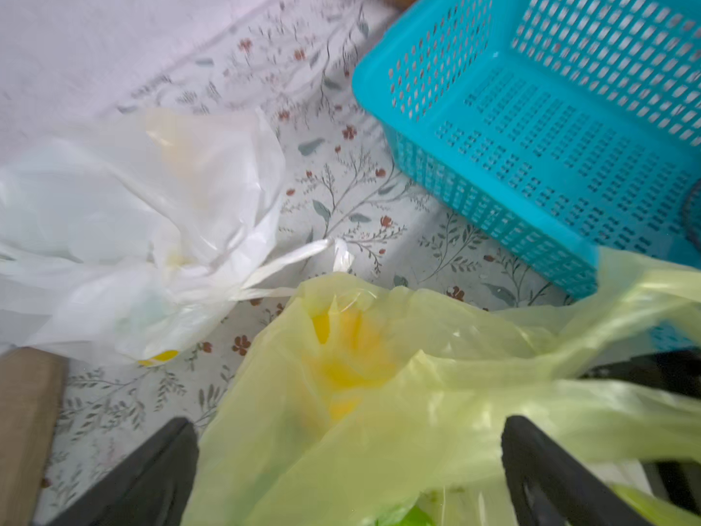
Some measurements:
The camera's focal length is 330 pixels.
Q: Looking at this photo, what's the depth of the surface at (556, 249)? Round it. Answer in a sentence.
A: The distance from the camera to the surface at (556, 249) comes out to 22 centimetres.
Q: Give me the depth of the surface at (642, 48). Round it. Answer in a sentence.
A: The estimated depth of the surface at (642, 48) from the camera is 28 centimetres.
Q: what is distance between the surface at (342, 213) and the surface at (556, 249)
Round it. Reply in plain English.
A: Straight-line distance, the surface at (342, 213) to the surface at (556, 249): 18 centimetres.
